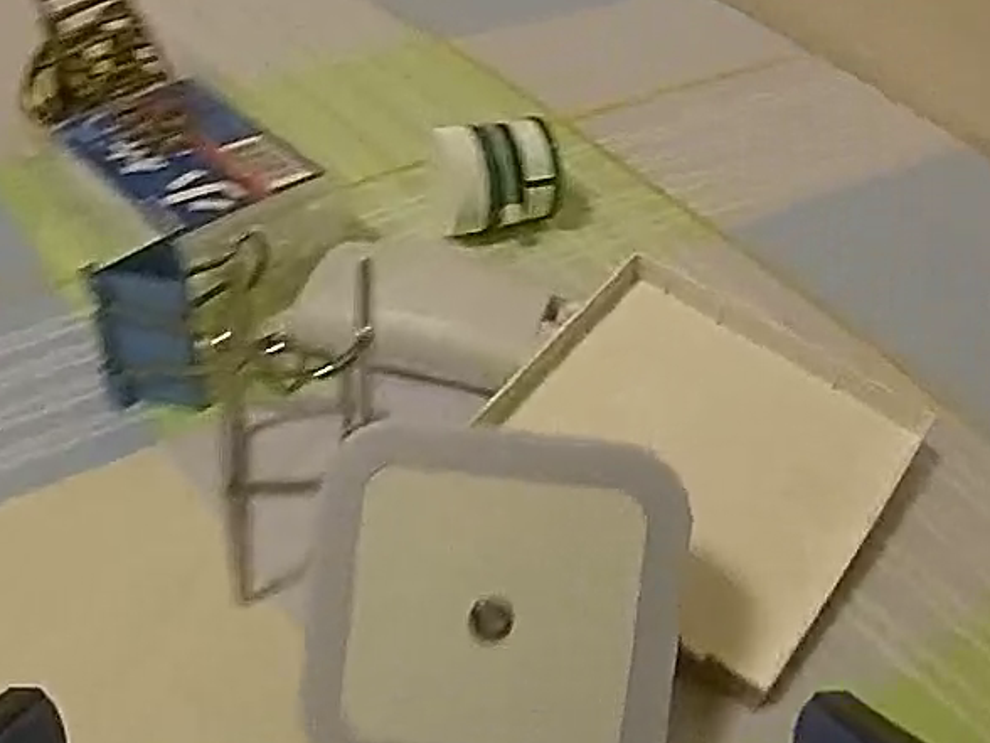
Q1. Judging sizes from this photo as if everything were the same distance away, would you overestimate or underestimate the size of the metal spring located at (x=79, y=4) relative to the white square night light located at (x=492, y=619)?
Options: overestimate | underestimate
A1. underestimate

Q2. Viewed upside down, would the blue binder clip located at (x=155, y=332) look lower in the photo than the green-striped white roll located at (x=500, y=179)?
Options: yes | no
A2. no

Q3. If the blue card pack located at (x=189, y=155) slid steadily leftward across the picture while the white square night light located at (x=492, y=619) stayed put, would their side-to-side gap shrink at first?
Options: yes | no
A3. no

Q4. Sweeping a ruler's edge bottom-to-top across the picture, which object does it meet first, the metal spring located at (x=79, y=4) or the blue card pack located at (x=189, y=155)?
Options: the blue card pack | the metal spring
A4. the blue card pack

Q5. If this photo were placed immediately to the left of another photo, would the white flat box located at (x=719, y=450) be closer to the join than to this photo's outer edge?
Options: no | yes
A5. yes

